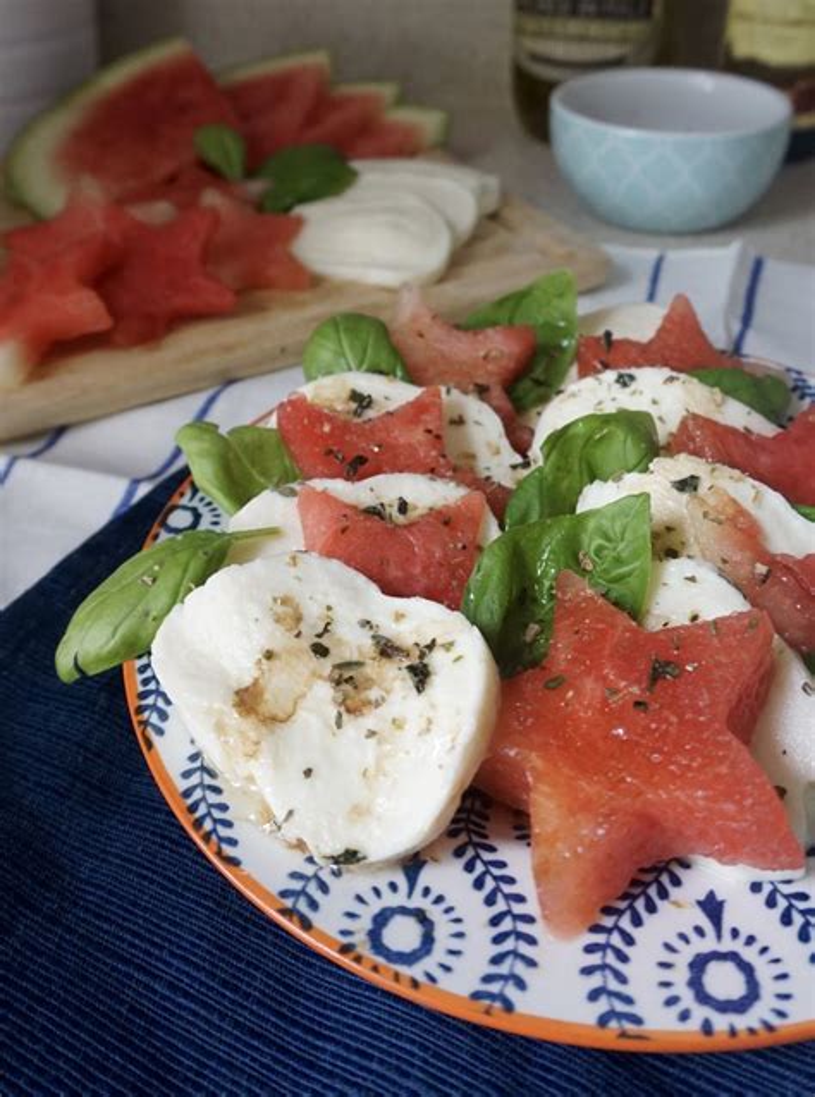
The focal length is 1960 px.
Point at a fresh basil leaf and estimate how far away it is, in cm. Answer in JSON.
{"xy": [140, 600], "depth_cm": 42.7}
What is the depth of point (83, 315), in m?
0.569
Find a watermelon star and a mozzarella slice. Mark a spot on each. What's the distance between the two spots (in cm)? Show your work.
Watermelon star: pixel (637, 752), depth ≈ 38.7 cm
Mozzarella slice: pixel (332, 700), depth ≈ 39.8 cm
Difference in the image plane ≈ 6.1 cm
Depth difference = 39.8 - 38.7 = 1.1 cm
Straight-line distance = √(difference in the image plane² + depth difference²) = √(6.1² + 1.1²) = 6.2 cm
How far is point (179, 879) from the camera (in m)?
0.424
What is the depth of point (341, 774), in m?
0.391
